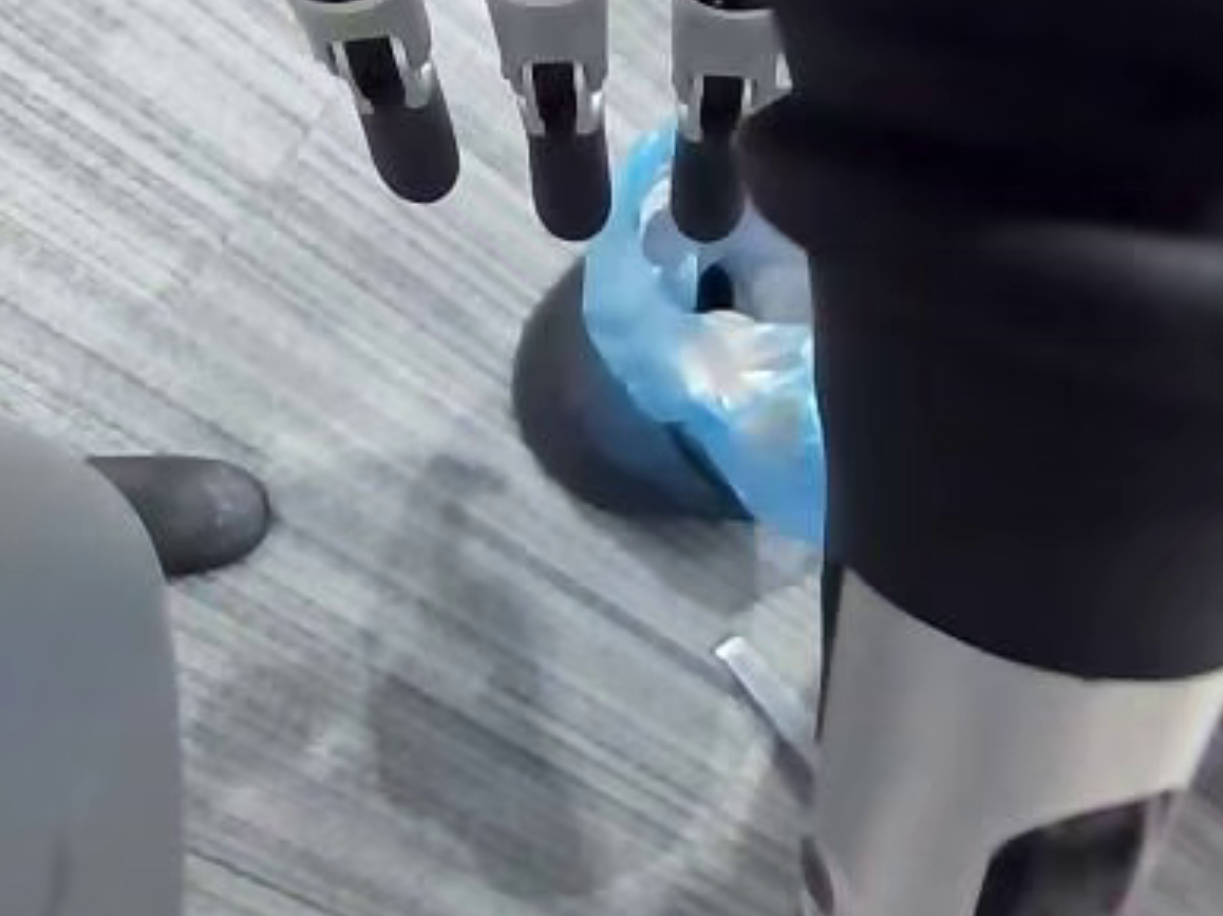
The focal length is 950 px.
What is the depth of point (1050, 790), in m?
0.09
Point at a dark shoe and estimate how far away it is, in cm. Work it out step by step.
Position in the image: (204, 508)
Endpoints: (180, 458), (180, 575)
Apparent span = 575 - 458 = 117 px
True span ≈ 6.2 cm
Depth = focal length × true span / apparent span = 950 × 6.2 / 117 = 50.3 cm
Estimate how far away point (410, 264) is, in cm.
59.1
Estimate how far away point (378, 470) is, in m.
0.57
